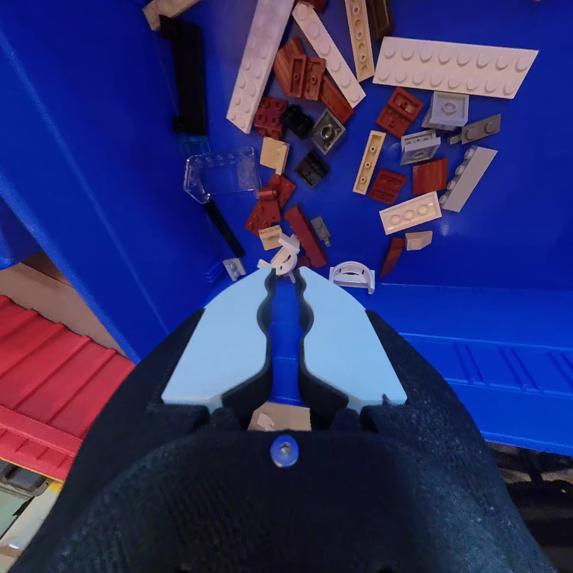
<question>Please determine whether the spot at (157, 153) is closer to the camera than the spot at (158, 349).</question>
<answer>no</answer>
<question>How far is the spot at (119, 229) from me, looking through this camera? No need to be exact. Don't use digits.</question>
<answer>twelve centimetres</answer>
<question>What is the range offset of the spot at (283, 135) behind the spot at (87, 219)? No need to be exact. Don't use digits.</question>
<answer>three centimetres</answer>
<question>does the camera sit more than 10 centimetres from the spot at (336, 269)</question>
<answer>yes</answer>
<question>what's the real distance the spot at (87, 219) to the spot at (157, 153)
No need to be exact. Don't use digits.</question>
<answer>six centimetres</answer>
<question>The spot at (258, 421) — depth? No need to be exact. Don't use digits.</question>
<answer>thirty-four centimetres</answer>
